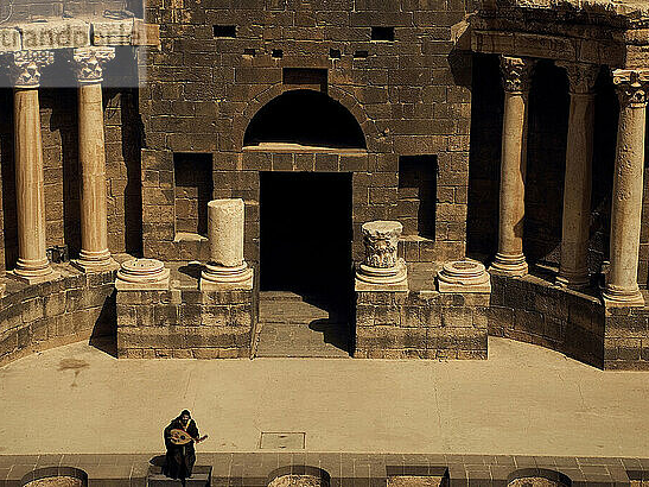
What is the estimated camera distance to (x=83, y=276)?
34.6 metres

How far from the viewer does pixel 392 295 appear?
33.3 metres

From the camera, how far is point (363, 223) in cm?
3494

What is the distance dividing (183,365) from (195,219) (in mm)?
3829

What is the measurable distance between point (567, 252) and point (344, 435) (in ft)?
21.8

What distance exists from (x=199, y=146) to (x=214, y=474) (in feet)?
28.8

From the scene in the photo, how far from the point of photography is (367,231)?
33563 millimetres

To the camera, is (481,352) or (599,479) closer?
(599,479)

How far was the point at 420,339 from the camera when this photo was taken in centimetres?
3338

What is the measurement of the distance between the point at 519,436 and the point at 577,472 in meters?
1.91

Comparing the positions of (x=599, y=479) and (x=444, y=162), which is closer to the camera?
(x=599, y=479)

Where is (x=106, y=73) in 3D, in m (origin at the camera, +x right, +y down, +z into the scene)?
(-4.28, -3.33, 34.44)

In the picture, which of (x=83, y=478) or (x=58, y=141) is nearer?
(x=83, y=478)

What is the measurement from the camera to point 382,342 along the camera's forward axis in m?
33.4

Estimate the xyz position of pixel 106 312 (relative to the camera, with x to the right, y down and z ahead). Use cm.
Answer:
(-433, 138, 3487)

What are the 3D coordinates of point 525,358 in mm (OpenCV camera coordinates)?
(3845, 2195, 33720)

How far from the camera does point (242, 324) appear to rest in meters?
33.3

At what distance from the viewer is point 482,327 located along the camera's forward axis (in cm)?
3331

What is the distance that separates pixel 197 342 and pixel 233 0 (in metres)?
6.67

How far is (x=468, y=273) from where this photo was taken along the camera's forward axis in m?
33.4

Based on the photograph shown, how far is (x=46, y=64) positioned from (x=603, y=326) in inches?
458
